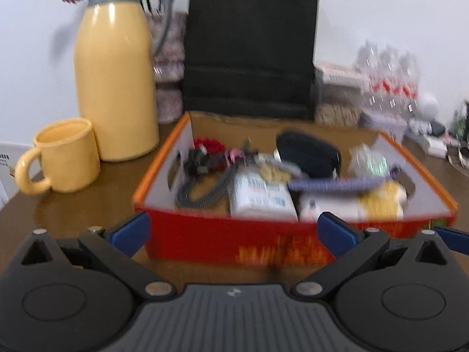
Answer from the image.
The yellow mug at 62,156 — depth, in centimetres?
About 28.7 centimetres
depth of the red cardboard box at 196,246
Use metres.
About 0.213 metres
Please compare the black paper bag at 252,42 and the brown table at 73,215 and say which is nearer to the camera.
The brown table
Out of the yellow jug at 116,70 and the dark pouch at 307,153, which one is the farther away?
The yellow jug
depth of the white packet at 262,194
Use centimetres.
About 26.4 centimetres
